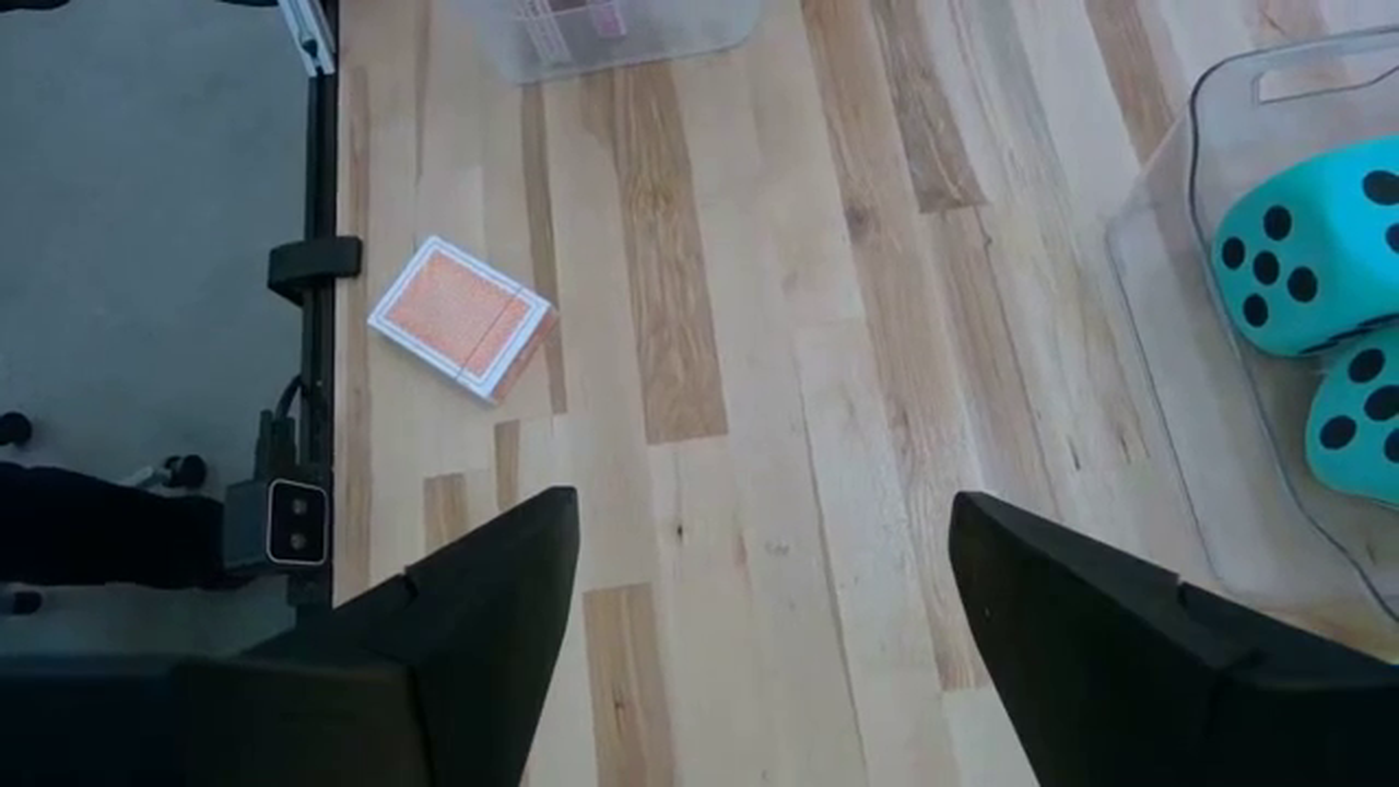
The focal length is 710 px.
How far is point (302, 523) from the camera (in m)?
0.379
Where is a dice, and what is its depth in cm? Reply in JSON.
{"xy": [1303, 254], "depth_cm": 32.7}
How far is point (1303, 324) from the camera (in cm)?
33.7
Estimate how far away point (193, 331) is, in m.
1.444
